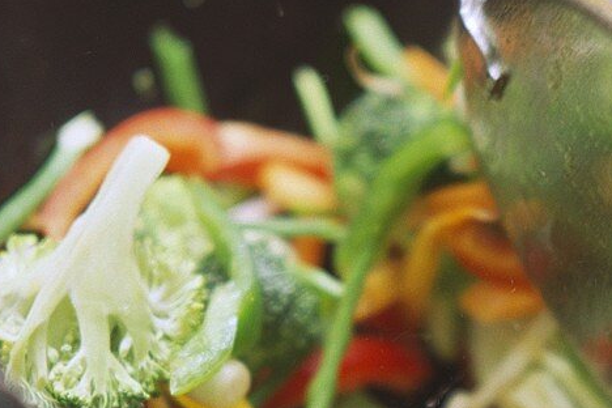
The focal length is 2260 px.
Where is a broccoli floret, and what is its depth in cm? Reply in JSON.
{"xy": [97, 294], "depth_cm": 44.0}
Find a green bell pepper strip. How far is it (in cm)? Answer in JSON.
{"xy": [358, 267], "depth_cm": 49.5}
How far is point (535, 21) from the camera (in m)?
0.426
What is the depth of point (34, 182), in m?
0.484
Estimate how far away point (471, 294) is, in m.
0.510
